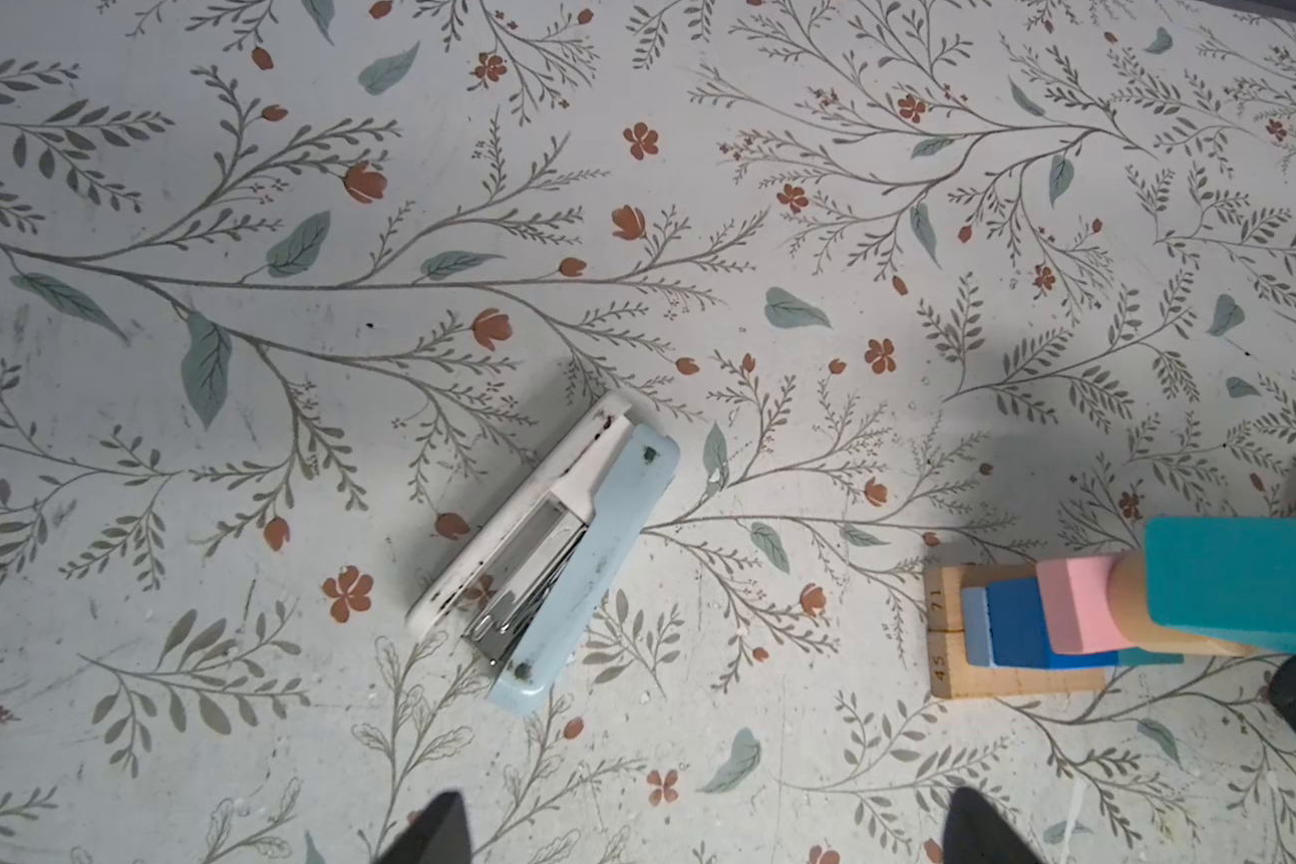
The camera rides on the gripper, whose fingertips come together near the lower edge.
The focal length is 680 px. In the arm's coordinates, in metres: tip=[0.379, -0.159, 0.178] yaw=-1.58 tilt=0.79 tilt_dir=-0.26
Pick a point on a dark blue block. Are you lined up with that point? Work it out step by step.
Dark blue block: at (1018, 621)
Going straight down, the gripper lands at: (591, 728)
Error right in the picture ≈ 0.150 m
Error up in the picture ≈ 0.033 m
Picture right, in the arm's axes = (cos(yaw), sin(yaw)) = (cos(-1.58), sin(-1.58)) = (-0.009, -1.000)
Picture up, in the arm's axes = (-sin(yaw), cos(yaw)) = (1.000, -0.009)
Move = error right · picture right + error up · picture up = 0.150 · (-0.009, -1.000) + 0.033 · (1.000, -0.009) = (0.032, -0.150) m
Target = tip + move = (0.379, -0.159) + (0.032, -0.150) = (0.411, -0.309) m
Distance to move = √(0.032² + (-0.150)²) = 0.153 m
Lined up (within 0.02 m)? 0.153 ≥ 0.02, so no
